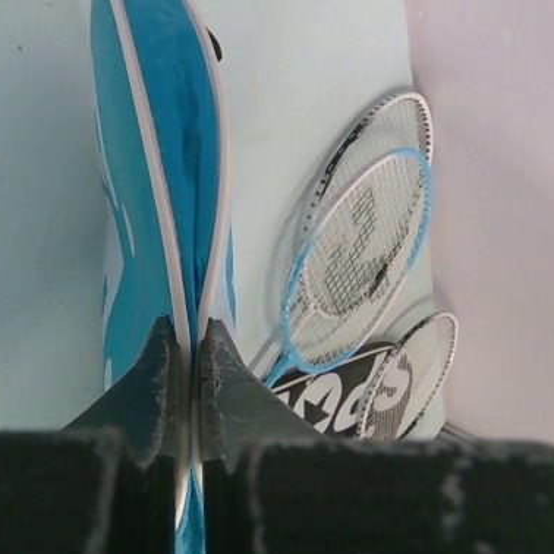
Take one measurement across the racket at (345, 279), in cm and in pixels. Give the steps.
True size ≈ 24.0 cm
Opposite edges: (301, 368), (410, 149)
Apparent size = √((410 − 301)² + (368 − 149)²) = 245 px
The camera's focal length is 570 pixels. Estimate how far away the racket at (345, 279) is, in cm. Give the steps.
Distance = focal length × true size ÷ apparent size = 570 × 24.0 ÷ 245 = 55.8 cm
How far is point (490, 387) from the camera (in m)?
0.87
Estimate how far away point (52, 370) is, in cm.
36.3
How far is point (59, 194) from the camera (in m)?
0.32
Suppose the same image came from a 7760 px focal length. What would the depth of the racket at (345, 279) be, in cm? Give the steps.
Distance = focal length × true size ÷ apparent size = 7760 × 24.0 ÷ 245 = 760.2 cm
